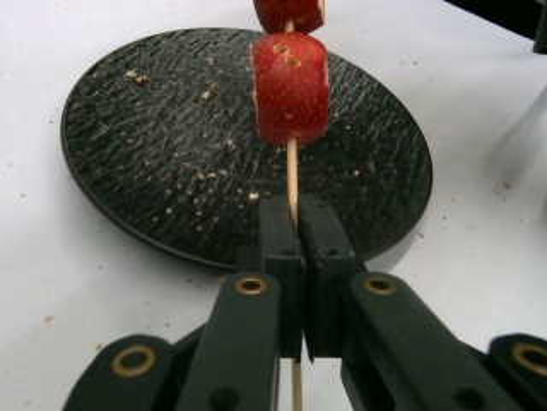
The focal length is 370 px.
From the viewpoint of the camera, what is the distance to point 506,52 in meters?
0.408

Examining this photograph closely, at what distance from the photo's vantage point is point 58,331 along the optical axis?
14.0cm

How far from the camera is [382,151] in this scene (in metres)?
0.229

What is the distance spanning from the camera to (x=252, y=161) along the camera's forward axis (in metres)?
0.210

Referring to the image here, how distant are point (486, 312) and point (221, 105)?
0.188 m

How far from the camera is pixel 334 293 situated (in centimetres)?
7.3

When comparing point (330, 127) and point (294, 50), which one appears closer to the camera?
point (294, 50)

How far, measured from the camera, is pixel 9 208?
17.0 cm

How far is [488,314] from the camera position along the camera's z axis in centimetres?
18.7

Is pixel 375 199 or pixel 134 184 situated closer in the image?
pixel 134 184

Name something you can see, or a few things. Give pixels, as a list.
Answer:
- skewer [293, 177]

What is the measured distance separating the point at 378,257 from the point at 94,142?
6.16 inches

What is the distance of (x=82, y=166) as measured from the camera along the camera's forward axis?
166 mm

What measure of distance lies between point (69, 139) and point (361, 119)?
6.94 inches

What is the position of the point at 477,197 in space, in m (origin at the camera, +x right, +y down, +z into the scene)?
(0.130, -0.005, 0.243)

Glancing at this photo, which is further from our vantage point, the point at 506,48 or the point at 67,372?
the point at 506,48

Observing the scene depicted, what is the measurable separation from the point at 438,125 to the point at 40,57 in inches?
11.61

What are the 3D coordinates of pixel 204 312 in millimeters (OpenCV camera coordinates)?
(-30, 46, 158)
